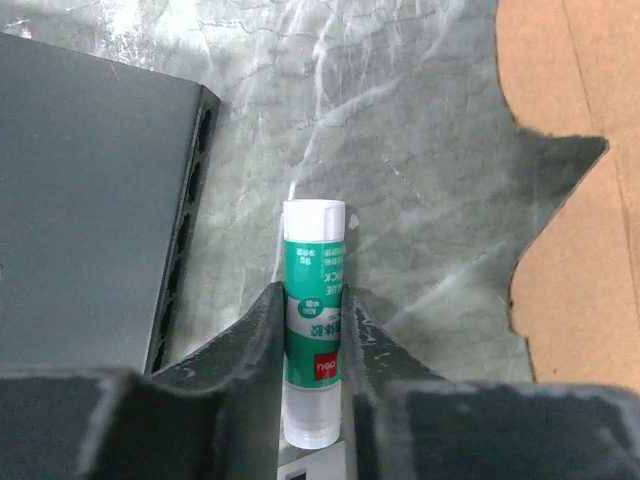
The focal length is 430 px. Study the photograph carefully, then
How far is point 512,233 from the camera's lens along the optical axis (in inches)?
5.96

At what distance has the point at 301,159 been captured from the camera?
0.483ft

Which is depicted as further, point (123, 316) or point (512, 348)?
point (512, 348)

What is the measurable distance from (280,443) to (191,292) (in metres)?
0.09

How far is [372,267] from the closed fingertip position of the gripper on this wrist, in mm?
22

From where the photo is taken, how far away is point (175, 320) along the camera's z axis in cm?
15.4

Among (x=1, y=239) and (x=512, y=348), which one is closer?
(x=1, y=239)

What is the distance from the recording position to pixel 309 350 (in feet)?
0.43

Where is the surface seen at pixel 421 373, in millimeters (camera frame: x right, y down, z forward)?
(19, 25, 79)

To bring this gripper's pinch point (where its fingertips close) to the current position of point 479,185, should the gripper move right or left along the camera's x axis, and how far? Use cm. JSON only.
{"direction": "right", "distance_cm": 5.7}

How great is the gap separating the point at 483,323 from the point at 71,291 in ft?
0.45

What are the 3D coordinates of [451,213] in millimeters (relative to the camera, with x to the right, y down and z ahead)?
(46, -9, 150)

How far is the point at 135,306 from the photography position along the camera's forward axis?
0.13 metres

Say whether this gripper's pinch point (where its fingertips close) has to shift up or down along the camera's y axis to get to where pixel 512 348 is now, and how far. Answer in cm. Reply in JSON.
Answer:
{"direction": "down", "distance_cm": 2.2}

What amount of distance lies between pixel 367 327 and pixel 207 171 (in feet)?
0.26

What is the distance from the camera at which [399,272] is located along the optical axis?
15.3cm

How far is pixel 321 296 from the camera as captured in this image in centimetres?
13.3

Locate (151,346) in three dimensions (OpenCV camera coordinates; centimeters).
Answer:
(-5.1, 3.3, 13.3)

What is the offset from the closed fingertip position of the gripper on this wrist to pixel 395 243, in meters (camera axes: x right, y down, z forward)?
(0.028, -0.017, 0.002)

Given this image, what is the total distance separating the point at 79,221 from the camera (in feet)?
0.41

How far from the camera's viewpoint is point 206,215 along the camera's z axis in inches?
5.90

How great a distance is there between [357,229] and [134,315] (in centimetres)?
7.6

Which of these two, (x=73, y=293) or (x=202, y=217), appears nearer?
(x=73, y=293)

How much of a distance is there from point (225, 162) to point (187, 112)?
28 millimetres
